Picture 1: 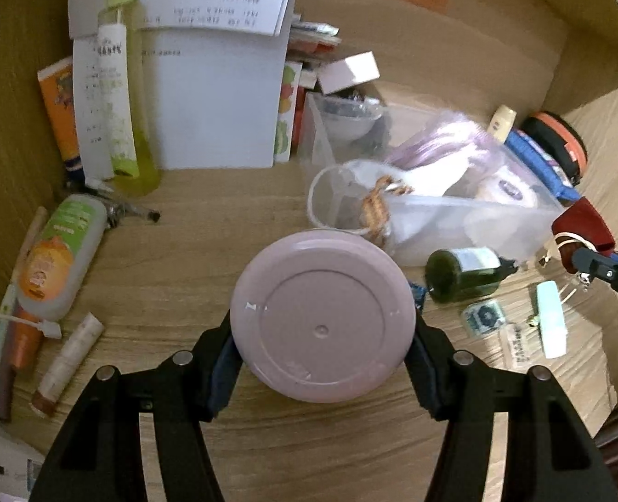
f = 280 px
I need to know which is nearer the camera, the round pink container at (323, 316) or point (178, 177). The round pink container at (323, 316)
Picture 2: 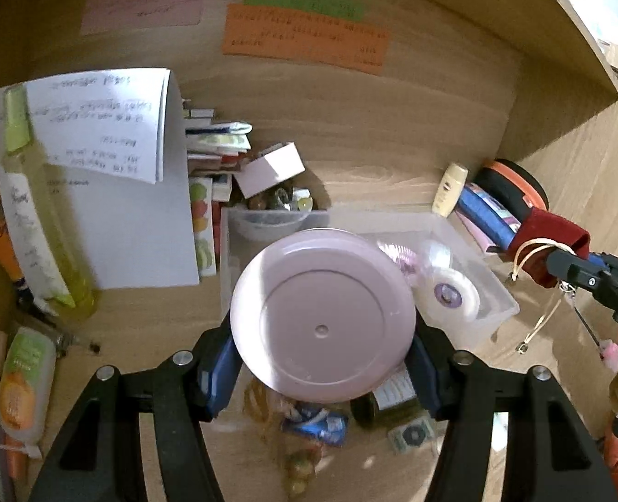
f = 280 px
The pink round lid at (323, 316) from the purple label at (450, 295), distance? 191 millimeters
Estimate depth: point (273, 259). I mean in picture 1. 86 millimeters
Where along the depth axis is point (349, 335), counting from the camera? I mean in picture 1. 84 millimeters
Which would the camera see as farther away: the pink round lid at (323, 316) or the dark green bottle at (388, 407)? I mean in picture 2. The dark green bottle
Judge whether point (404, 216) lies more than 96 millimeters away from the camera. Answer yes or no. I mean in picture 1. Yes
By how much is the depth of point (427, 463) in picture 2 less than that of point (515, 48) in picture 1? 132 millimeters
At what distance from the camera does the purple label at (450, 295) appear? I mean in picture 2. 229 millimeters
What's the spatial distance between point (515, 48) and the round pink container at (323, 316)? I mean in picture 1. 559 millimeters
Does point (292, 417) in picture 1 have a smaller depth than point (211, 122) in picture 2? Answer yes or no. Yes
